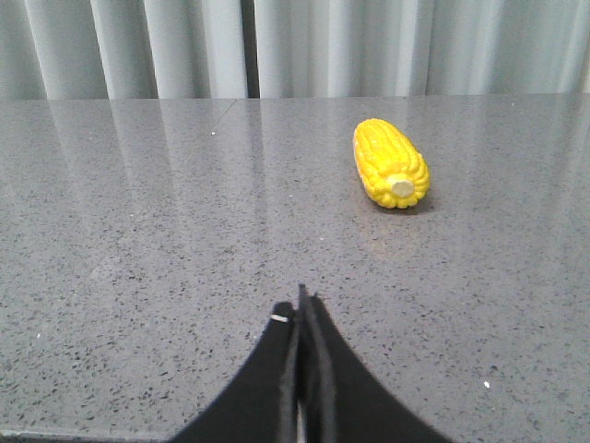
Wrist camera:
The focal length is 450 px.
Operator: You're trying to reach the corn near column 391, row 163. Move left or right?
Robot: right
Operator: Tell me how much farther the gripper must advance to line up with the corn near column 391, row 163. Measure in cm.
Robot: 23.8 centimetres
